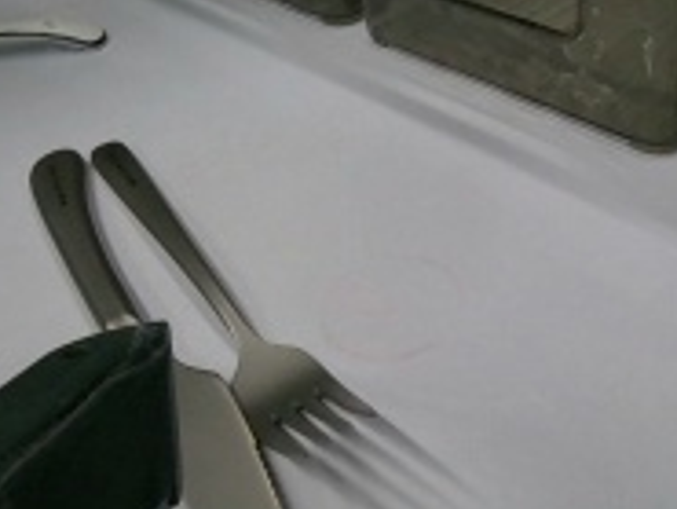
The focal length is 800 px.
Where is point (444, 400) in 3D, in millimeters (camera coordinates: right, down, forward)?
(26, 36, 192)

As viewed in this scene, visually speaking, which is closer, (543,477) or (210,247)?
(543,477)

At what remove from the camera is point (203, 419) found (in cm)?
20.2

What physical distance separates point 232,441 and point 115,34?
25.2 cm

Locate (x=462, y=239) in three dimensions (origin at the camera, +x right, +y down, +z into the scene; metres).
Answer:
(0.037, -0.004, 0.235)

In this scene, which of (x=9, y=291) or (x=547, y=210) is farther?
(x=9, y=291)

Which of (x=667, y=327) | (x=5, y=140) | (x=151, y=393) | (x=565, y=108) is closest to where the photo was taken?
(x=151, y=393)

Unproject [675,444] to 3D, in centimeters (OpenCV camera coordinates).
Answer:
(7.5, 4.3, 16.8)

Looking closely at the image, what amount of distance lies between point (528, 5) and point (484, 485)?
0.189 meters

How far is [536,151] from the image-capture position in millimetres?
260

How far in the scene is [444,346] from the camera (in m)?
0.205

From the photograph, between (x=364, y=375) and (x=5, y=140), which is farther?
(x=5, y=140)

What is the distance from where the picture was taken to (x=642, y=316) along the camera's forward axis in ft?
0.647

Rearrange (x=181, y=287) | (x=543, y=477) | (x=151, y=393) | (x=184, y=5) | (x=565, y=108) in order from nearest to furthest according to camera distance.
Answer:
(x=151, y=393) → (x=543, y=477) → (x=181, y=287) → (x=565, y=108) → (x=184, y=5)

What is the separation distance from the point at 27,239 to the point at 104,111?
0.250ft

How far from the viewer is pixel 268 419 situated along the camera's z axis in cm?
19.9

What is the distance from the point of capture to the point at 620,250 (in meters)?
0.217

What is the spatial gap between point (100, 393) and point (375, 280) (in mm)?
158

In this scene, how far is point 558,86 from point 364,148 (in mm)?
70

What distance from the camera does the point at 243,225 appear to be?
26.1 cm

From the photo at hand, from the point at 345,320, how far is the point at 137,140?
13.5cm

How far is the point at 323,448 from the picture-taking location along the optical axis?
0.621 feet

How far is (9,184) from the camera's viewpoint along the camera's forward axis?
307mm
